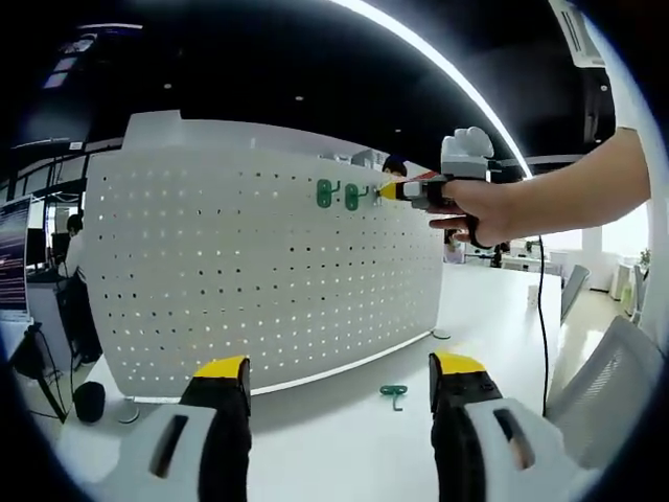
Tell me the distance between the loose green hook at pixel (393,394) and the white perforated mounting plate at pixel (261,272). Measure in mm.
~278 millimetres.

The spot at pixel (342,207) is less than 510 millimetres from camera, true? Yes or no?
Yes.

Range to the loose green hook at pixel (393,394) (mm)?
~296 millimetres.

